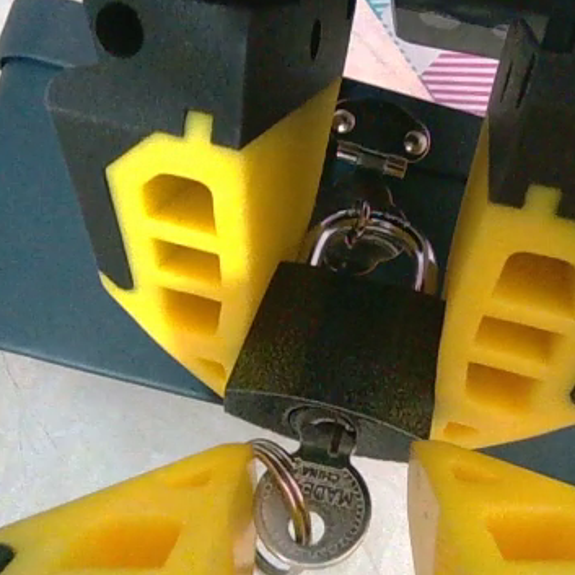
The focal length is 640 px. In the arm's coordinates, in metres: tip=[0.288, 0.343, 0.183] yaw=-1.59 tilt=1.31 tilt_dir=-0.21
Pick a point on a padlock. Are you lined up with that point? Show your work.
Padlock: at (333, 349)
Spot straight below the gripper: (320, 484)
Error right in the image ≈ -0.004 m
Error up in the image ≈ 0.017 m
Image right, in the arm's axes = (cos(yaw), sin(yaw)) = (cos(-1.59), sin(-1.59)) = (-0.019, -1.000)
Image up, in the arm's axes = (-sin(yaw), cos(yaw)) = (1.000, -0.019)
Move = error right * image right + error up * image up = -0.004 * (-0.019, -1.000) + 0.017 * (1.000, -0.019) = (0.017, 0.004) m
Goal = tip + move = (0.288, 0.343) + (0.017, 0.004) = (0.305, 0.347) m
Distance to move = sqrt(0.017^2 + 0.004^2) = 0.017 m
Lined up (within 0.02 m)? 0.017 < 0.02, so yes
